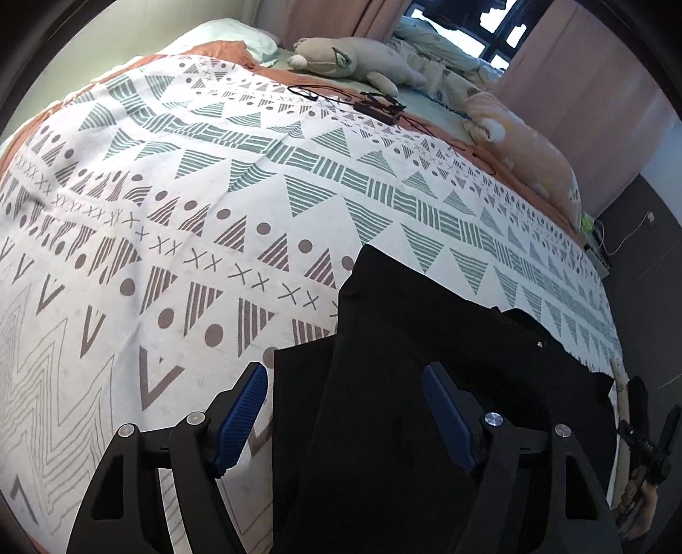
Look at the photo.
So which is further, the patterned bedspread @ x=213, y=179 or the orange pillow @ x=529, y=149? The orange pillow.
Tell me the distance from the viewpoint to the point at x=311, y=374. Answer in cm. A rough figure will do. About 18 cm.
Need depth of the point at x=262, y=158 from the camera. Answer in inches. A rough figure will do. About 12 in.
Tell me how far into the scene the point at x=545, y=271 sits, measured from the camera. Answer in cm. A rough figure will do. About 46 cm.
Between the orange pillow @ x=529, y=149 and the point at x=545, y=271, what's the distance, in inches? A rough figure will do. About 24 in.
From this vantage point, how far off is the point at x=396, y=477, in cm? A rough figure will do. About 15 cm.
